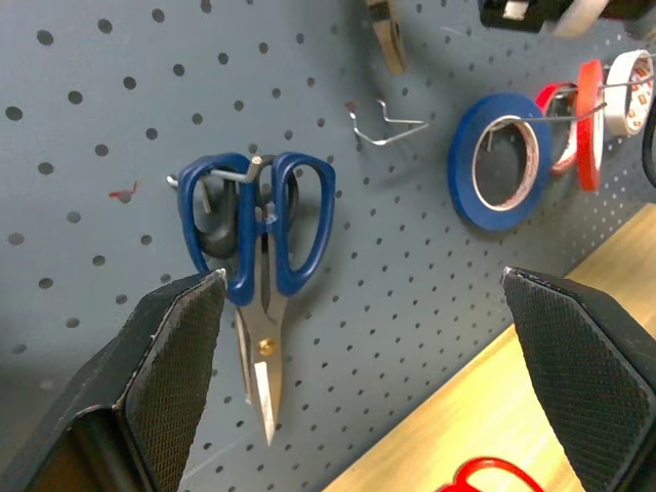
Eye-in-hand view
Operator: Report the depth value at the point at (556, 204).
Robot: ~16.9 in.
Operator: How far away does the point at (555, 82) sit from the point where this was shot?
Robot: ~14.7 in.
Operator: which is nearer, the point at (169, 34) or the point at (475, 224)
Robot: The point at (169, 34).
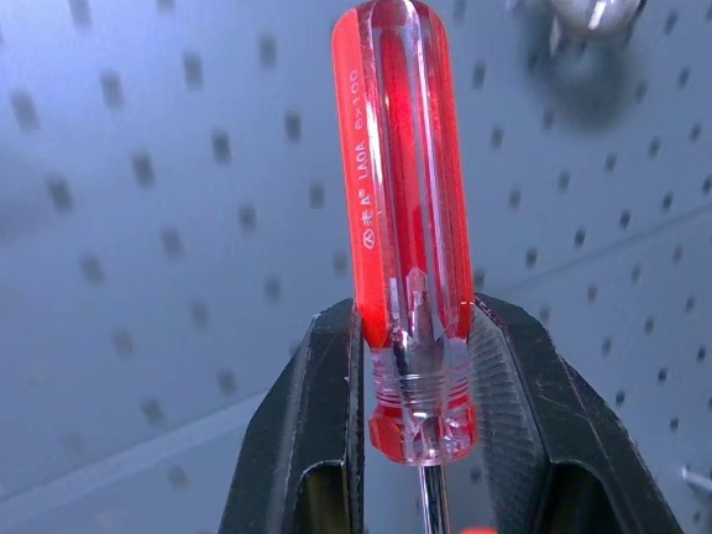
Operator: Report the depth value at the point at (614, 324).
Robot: ~8.3 in.
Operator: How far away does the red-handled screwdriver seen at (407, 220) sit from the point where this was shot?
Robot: ~3.6 in.
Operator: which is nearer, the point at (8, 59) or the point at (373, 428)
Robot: The point at (373, 428).
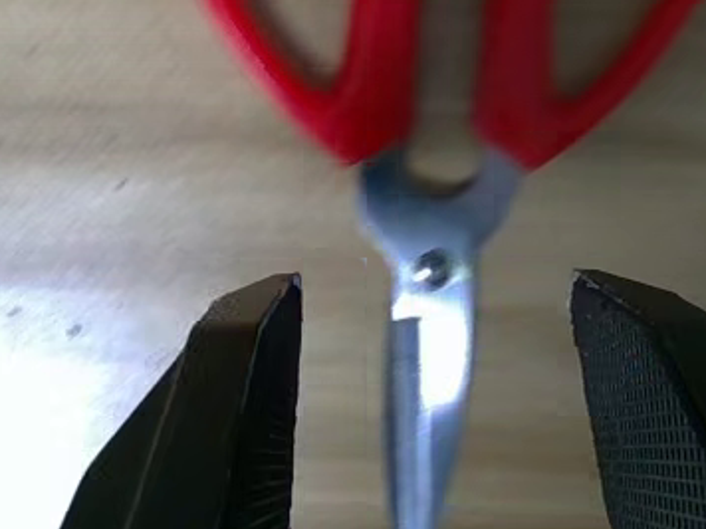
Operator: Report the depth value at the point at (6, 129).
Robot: ~4.7 in.
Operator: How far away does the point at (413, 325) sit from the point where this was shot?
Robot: ~5.3 in.
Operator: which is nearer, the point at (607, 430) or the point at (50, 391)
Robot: The point at (607, 430).
